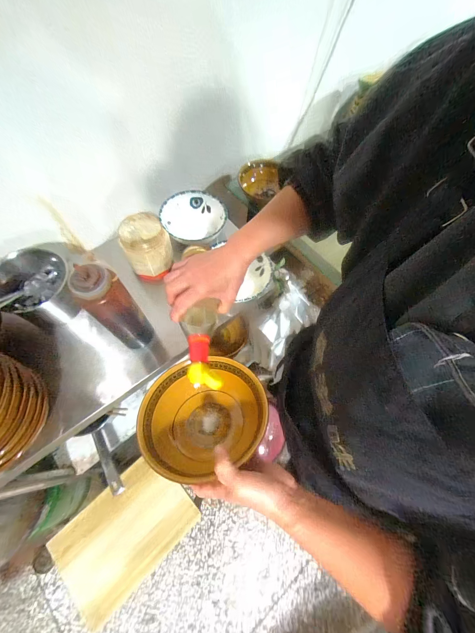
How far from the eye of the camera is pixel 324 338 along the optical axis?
0.316 m

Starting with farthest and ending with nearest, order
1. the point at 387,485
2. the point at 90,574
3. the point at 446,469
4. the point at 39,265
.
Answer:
the point at 90,574 > the point at 39,265 > the point at 387,485 > the point at 446,469

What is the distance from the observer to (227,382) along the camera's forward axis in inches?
17.59

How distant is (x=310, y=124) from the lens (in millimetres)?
1063

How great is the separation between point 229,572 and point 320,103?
1.883 metres

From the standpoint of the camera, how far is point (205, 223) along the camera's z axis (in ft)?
2.504

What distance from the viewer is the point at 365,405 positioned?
0.221 meters

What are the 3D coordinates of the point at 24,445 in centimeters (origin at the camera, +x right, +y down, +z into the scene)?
(-36.9, 22.3, 44.5)

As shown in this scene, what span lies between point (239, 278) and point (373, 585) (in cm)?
36.3

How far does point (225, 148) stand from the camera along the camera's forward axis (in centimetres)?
94.6

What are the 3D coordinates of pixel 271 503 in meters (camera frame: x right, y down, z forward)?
(0.039, 0.215, 0.295)

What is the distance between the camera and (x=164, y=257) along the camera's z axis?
60.3 centimetres

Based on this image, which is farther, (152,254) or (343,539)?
(152,254)

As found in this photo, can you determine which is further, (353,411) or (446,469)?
(353,411)

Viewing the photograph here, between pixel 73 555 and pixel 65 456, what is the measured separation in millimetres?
242

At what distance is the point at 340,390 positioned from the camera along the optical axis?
0.257 metres

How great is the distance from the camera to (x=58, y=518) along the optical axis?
3.165 ft

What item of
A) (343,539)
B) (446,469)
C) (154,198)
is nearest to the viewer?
(446,469)

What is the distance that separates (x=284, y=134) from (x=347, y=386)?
1.164 m

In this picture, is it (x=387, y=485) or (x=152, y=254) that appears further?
(x=152, y=254)

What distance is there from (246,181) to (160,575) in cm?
149.3

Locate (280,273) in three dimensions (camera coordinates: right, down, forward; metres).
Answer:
(0.112, -0.112, 0.673)

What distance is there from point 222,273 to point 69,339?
479mm
